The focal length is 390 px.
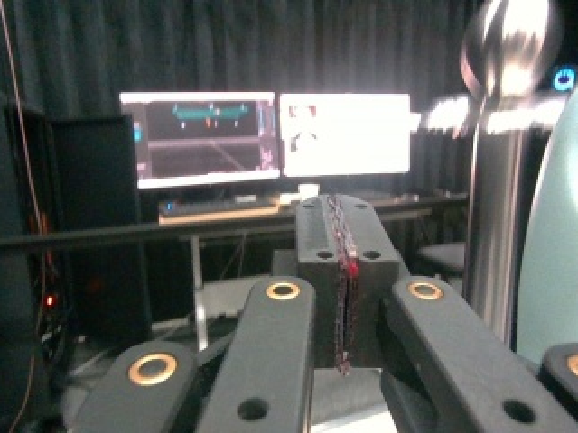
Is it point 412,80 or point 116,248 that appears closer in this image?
point 116,248

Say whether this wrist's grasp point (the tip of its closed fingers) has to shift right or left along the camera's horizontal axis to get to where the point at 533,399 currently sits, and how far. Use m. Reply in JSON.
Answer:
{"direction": "right", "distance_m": 0.019}

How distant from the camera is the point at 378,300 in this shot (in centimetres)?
8.1

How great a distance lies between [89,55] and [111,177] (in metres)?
0.632

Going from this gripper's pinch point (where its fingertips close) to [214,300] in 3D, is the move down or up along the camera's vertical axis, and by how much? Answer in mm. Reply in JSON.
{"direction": "down", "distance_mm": 343}

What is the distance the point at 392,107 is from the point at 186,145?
0.894 metres

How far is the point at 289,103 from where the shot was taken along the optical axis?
158.8cm

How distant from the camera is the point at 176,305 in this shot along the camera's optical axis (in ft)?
6.439

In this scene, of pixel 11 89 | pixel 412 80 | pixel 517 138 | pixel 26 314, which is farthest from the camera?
pixel 412 80

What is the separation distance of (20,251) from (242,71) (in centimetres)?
136.0

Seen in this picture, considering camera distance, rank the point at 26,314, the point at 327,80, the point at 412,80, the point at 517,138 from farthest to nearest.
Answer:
the point at 412,80 → the point at 327,80 → the point at 26,314 → the point at 517,138

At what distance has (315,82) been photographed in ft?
6.784

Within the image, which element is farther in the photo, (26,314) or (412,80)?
(412,80)

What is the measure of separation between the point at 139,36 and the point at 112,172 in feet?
2.306

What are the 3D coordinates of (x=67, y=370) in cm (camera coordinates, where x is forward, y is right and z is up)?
(165.9, -94.0, -65.6)

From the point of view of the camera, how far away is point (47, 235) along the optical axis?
92.5 centimetres

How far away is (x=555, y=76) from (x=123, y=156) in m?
1.512

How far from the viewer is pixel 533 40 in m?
0.128

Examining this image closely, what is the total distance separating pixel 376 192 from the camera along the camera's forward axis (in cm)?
192.3

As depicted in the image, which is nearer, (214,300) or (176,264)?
(214,300)

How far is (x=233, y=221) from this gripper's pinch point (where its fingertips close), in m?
0.945

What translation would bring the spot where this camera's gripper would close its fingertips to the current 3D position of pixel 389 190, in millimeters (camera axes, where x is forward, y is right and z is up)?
(1893, 504, 142)

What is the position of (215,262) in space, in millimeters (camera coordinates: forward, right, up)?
(1829, -340, -214)

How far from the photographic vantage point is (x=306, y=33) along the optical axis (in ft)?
6.582

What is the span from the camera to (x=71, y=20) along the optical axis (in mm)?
1655

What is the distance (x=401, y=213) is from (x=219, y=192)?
74.8cm

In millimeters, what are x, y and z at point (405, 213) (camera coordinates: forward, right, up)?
(1216, 364, 9)
